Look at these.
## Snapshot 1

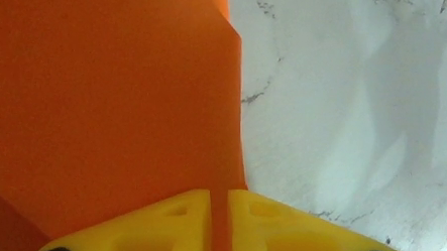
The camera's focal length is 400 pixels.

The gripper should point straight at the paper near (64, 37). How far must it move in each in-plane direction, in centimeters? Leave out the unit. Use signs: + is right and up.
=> [-2.5, 4.8]
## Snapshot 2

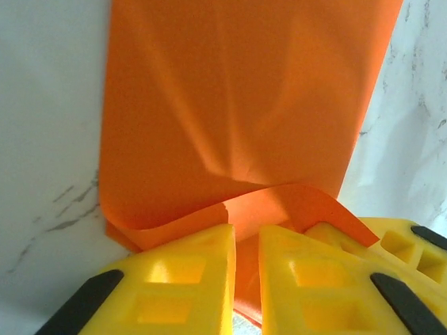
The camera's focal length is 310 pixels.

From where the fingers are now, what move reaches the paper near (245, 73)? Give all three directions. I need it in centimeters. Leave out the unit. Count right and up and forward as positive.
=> [-0.1, 5.0, 0.5]
